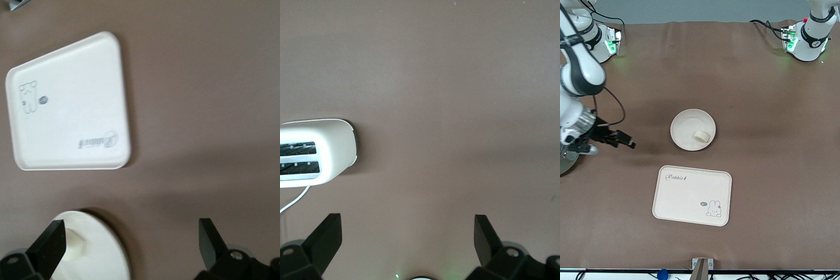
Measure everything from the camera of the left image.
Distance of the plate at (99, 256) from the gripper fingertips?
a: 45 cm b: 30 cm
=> b
